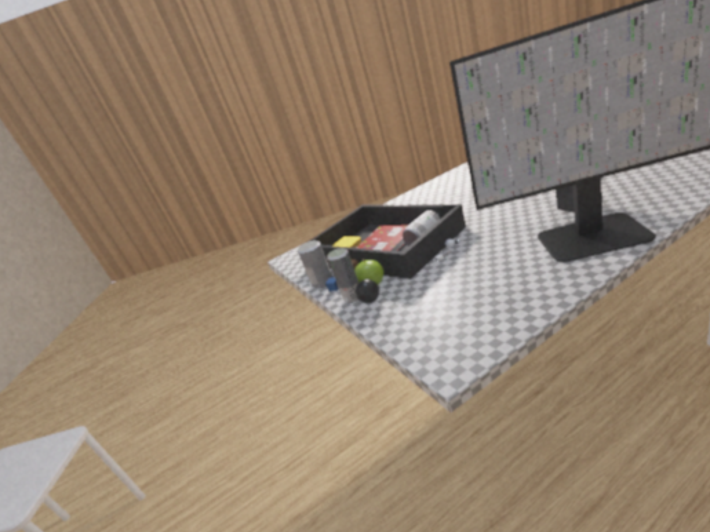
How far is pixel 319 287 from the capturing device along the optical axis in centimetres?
119.5

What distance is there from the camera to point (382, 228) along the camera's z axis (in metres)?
1.394

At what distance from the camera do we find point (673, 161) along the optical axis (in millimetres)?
1216

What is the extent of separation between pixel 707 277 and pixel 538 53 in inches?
75.24

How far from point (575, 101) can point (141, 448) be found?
247.1 cm

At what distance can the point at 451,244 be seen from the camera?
3.833 feet

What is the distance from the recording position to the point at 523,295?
0.874 metres

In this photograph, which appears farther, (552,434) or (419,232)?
(552,434)

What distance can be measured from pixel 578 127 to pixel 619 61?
13.2cm

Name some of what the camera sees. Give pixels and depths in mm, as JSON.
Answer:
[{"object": "monitor", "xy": [594, 108], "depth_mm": 860}, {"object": "can", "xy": [419, 226], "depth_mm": 1210}]

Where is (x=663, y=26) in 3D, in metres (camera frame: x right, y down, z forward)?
(0.581, -0.446, 0.791)

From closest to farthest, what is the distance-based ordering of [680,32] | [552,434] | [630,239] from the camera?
[680,32]
[630,239]
[552,434]

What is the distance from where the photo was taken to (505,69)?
33.15 inches

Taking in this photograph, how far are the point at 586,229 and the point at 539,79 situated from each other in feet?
1.204

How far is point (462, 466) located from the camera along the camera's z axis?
154.7cm

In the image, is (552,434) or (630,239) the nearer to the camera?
(630,239)

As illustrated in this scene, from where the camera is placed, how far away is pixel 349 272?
1035 millimetres

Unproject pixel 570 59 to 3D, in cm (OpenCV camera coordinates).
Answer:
(42.0, -39.8, 82.6)
